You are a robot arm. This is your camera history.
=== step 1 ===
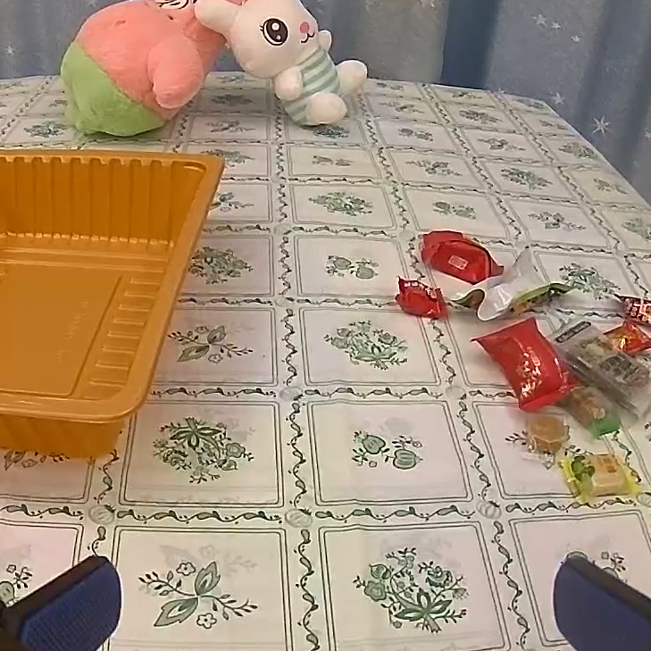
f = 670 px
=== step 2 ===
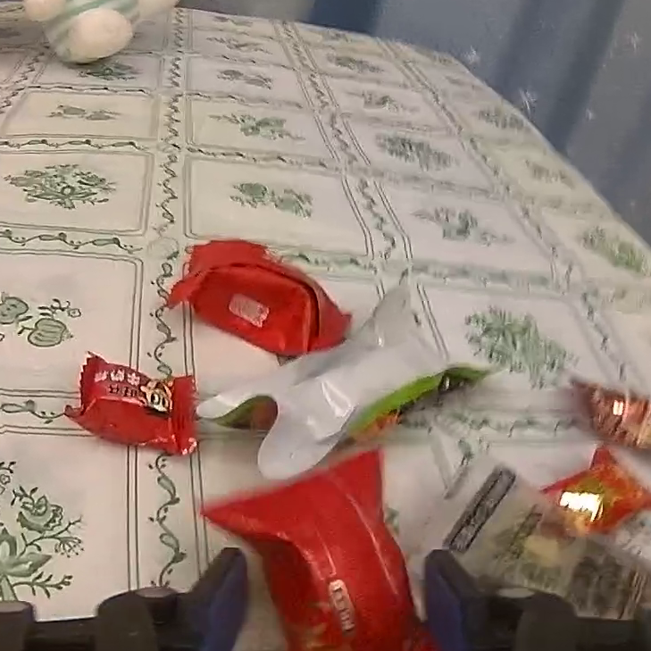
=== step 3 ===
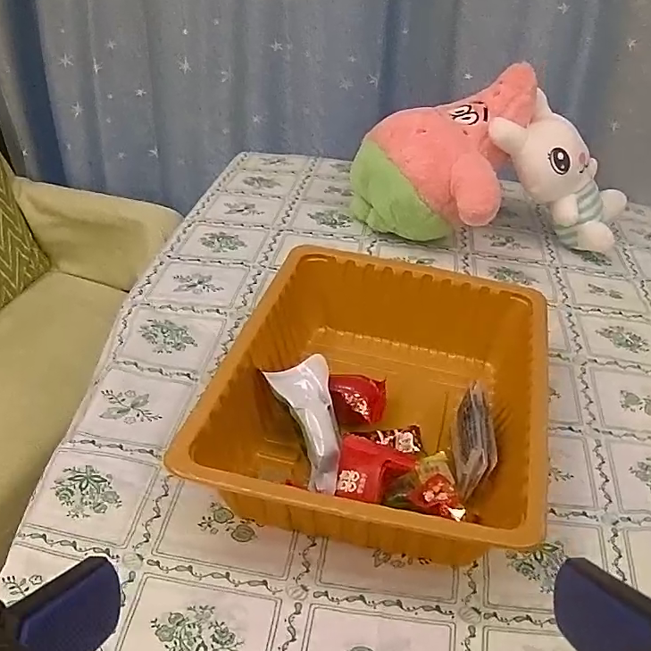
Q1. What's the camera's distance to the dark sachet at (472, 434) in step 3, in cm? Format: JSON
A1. {"result_cm": 42.3}

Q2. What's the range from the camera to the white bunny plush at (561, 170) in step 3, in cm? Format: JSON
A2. {"result_cm": 65.1}

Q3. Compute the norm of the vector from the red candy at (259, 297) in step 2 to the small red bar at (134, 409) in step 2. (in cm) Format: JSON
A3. {"result_cm": 6.9}

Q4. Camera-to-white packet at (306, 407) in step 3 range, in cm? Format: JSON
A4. {"result_cm": 43.8}

